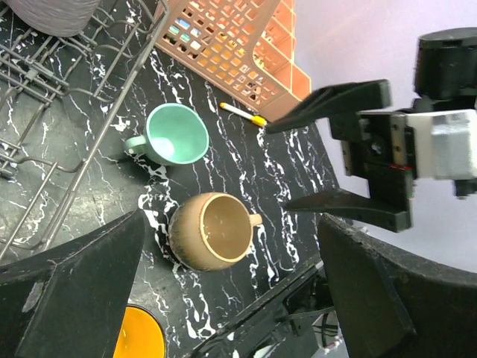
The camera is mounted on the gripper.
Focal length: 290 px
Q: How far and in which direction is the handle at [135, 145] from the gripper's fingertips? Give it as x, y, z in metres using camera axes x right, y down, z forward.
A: (-0.116, -0.062, 0.202)
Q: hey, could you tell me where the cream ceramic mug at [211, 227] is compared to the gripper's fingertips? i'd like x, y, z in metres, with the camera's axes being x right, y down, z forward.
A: (-0.029, 0.047, 0.266)
